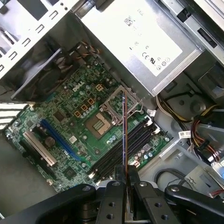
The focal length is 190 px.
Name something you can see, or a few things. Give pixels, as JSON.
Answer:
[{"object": "ram", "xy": [125, 131]}]

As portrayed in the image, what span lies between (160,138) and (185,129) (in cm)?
5.0

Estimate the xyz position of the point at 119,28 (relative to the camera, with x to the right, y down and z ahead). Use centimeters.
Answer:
(0.9, -9.9, 21.8)

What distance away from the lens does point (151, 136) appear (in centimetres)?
35.6

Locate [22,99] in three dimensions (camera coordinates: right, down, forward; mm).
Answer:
(-123, -17, 252)

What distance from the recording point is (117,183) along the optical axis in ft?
0.392

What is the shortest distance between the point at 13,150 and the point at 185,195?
367 millimetres

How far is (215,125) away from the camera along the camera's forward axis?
263mm

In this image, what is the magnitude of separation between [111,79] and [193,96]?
6.48 inches

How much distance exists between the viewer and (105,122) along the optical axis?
1.189ft

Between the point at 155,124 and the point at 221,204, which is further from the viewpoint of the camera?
the point at 155,124

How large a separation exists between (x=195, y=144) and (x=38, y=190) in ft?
0.992

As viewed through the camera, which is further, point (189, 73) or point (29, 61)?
point (189, 73)

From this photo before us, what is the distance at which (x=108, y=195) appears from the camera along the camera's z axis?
0.100 m

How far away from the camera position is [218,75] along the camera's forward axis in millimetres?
212

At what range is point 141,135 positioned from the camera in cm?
35.5

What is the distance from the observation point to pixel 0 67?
0.703ft

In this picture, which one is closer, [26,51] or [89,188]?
[89,188]
